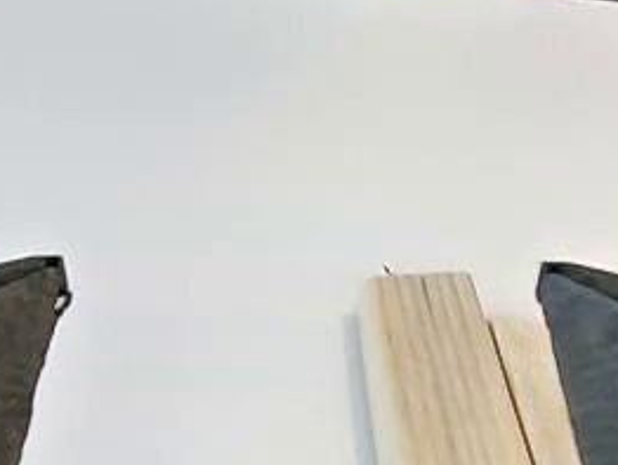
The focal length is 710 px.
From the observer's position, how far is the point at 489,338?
224 mm

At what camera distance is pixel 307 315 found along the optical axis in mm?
251

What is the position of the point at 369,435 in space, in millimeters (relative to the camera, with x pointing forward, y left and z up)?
(214, -18, -61)

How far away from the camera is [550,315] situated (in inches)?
3.81

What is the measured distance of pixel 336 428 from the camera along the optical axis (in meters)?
0.21

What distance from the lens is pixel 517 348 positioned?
0.22m

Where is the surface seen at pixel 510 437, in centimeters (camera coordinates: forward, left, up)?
(19.5, -5.5, -5.6)

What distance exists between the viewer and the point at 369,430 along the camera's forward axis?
0.704 feet

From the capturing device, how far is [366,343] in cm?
23.4

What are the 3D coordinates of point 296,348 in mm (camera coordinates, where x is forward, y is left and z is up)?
(238, 5, -39)

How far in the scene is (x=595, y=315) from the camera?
0.08m

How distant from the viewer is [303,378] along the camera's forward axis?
228 millimetres
